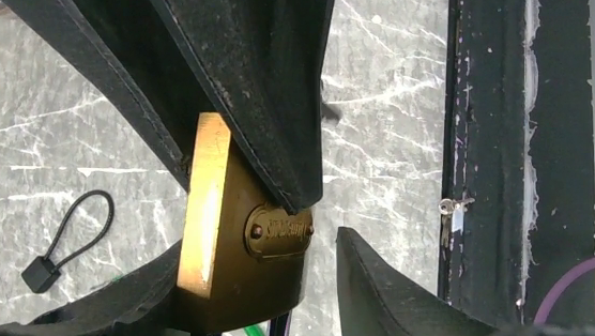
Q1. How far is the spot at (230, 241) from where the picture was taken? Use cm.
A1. Estimated at 9.5 cm.

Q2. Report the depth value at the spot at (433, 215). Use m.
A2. Maybe 0.435 m.

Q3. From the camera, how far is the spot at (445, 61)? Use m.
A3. I'd estimate 0.463 m.

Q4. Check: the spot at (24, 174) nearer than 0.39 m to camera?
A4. no

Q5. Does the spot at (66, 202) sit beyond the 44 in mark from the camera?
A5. no

